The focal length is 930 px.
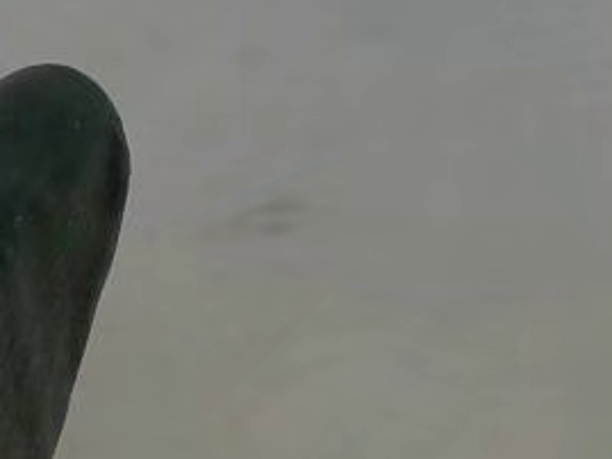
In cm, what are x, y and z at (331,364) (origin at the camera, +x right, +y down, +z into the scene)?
(0.9, 5.0, 36.0)

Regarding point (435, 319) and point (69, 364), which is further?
point (435, 319)

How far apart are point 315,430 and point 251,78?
0.172 metres

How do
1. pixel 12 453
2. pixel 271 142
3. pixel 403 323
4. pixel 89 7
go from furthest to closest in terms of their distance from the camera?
pixel 403 323 → pixel 271 142 → pixel 89 7 → pixel 12 453

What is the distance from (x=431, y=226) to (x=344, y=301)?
0.042 m

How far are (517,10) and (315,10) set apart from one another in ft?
0.212

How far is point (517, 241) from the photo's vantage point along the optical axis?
1.122 ft

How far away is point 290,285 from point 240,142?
6.6 cm

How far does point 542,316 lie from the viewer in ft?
1.233

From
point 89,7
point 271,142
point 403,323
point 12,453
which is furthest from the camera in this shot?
point 403,323

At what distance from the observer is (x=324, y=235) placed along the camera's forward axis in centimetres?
31.4

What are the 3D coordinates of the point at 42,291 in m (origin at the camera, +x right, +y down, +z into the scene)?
(-0.022, 0.005, 0.078)

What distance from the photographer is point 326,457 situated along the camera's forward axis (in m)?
0.400

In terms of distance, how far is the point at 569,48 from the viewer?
0.946 ft

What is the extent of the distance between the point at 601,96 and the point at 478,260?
76 mm

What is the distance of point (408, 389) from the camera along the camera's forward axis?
0.383m

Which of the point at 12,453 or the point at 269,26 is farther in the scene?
the point at 269,26

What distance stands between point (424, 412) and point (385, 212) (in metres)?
0.118

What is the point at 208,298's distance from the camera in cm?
31.9

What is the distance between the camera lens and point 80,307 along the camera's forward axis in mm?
92

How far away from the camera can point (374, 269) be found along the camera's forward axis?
0.332 metres

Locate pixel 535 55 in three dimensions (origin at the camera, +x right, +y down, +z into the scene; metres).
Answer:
(0.073, -0.055, 0.287)
